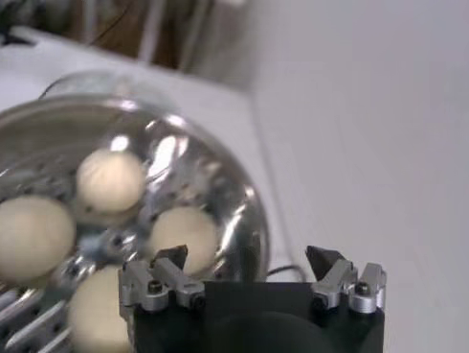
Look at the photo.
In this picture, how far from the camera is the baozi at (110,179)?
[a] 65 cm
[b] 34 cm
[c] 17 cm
[b]
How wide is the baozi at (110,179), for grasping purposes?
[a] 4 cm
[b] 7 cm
[b]
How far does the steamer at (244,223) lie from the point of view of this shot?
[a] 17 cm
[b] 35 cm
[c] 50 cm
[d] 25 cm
[b]
